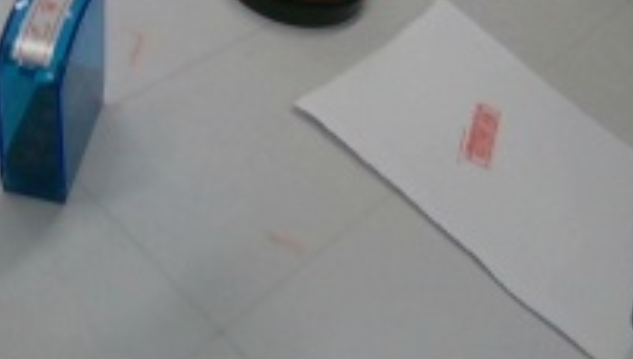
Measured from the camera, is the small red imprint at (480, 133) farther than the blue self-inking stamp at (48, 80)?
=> Yes
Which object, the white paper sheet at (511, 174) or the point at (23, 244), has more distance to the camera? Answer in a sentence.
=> Of the white paper sheet at (511, 174) and the point at (23, 244), the one sitting further away is the white paper sheet at (511, 174).
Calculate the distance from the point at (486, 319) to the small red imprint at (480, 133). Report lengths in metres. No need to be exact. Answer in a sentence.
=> The distance separating the point at (486, 319) and the small red imprint at (480, 133) is roughly 0.09 m.
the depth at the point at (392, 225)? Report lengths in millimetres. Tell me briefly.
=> The point at (392, 225) is at a depth of 251 mm.
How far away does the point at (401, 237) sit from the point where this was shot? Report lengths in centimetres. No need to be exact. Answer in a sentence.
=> In this image, the depth of the point at (401, 237) is roughly 25 cm.
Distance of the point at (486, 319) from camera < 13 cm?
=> No
